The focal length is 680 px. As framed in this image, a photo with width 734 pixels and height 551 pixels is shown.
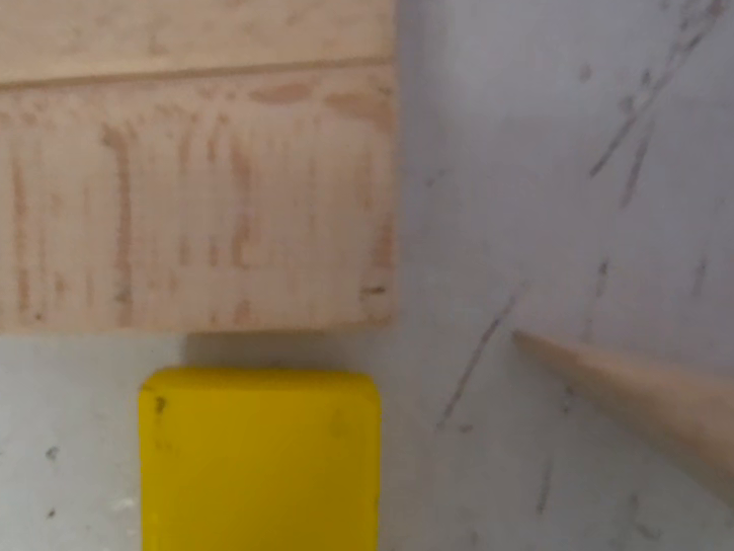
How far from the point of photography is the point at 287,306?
0.279 ft

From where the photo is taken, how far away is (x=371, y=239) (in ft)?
0.281

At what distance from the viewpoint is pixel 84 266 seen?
84 millimetres

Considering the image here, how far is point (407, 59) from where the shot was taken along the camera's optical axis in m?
0.100

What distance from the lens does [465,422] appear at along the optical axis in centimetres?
10.0

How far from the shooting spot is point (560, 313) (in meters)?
0.101

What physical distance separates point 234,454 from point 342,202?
32 millimetres

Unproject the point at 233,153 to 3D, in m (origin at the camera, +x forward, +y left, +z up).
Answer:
(0.085, 0.017, 0.014)

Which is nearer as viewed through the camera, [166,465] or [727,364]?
[166,465]

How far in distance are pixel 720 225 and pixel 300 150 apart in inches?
2.26

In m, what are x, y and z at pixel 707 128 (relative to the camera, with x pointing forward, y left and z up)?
(0.102, -0.043, 0.017)

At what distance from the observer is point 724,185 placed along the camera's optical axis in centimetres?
10.2

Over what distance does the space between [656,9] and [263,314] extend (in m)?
0.063

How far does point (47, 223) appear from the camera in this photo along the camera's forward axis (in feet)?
0.273

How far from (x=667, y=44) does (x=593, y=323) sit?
0.035 metres

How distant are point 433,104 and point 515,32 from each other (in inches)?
0.52

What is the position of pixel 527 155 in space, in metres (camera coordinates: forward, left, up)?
(0.101, -0.020, 0.014)

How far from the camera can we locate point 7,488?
0.096 m
